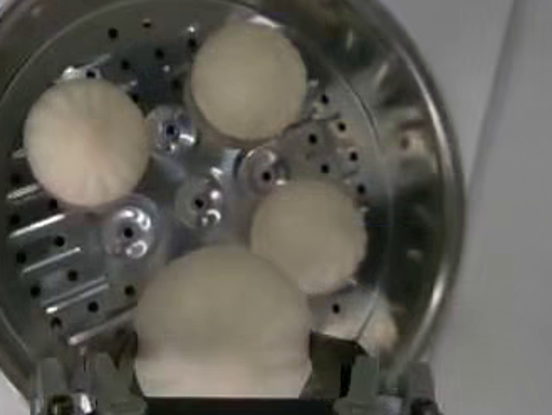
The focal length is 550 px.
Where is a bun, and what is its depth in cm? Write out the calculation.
Location: (222, 320)
Edge pixels: (135, 321), (311, 321)
Size in pixels = 311 - 135 = 176 px
Real size ≈ 7.5 cm
Distance = focal length × real size / size in pixels = 550 × 7.5 / 176 = 23.4 cm
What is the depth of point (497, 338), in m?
0.513
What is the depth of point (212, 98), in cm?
34.4
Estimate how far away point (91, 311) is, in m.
0.340
